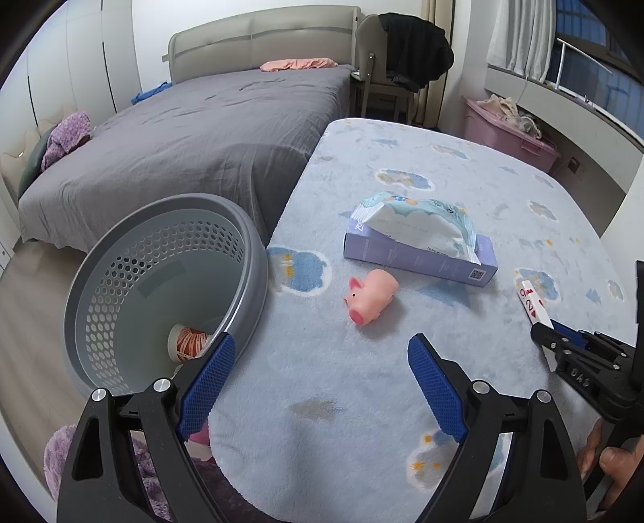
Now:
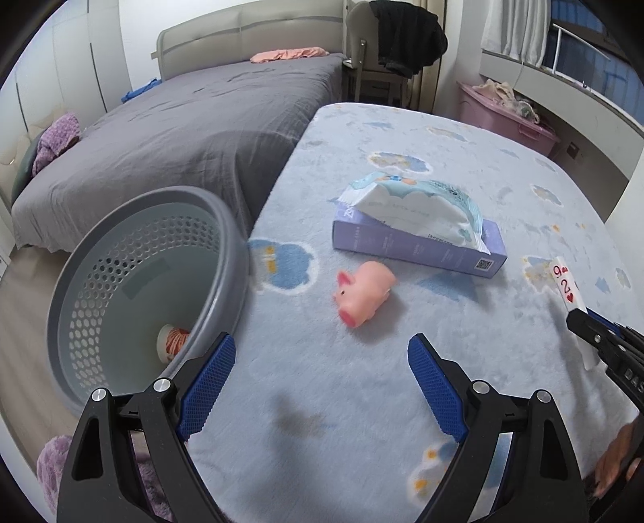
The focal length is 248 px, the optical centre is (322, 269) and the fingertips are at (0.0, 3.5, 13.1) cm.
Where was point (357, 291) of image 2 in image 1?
[365, 294]
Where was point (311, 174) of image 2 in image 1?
[324, 189]
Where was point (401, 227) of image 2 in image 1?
[404, 241]
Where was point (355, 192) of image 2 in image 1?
[365, 210]
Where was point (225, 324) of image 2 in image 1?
[248, 322]
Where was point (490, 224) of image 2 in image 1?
[484, 239]
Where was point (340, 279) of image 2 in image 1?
[351, 283]
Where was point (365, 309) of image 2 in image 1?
[372, 310]
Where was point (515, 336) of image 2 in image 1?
[504, 340]
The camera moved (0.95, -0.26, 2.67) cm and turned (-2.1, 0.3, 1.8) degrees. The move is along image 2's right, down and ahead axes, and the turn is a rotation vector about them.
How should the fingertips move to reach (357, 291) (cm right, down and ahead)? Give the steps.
Same point in image 1: (365, 294)
Lens distortion: small
Corrected for the turn = (365, 294) rotated by (2.1, -0.3, -1.8) degrees = (364, 283)
Parallax in y = 283 - 291 = -8 px, too small to triangulate
Depth ≈ 14.9 cm
Right of the camera = (x - centre x) · depth / focal length = (357 - 322) · 14.9 / 248 = 2.1 cm
Down from the camera = (y - centre y) · depth / focal length = (291 - 269) · 14.9 / 248 = 1.3 cm
From the fingertips = (right, down, depth) - fingertips = (2.1, 1.3, 14.9) - (0.0, 3.5, 13.1) = (2.1, -2.2, 1.8) cm
Would closing now pinch that exact spot? no
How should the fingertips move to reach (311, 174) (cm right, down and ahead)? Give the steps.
Same point in image 1: (324, 189)
Lens distortion: small
Corrected for the turn = (324, 189) rotated by (2.1, -0.3, -1.8) degrees = (320, 179)
Parallax in x = 320 - 311 = 9 px, too small to triangulate
Depth ≈ 28.1 cm
Right of the camera ≈ -1.3 cm
Down from the camera ≈ -11.4 cm
From the fingertips = (right, down, depth) - fingertips = (-1.3, -11.4, 28.1) - (0.0, 3.5, 13.1) = (-1.3, -14.9, 15.0) cm
Would closing now pinch that exact spot? no
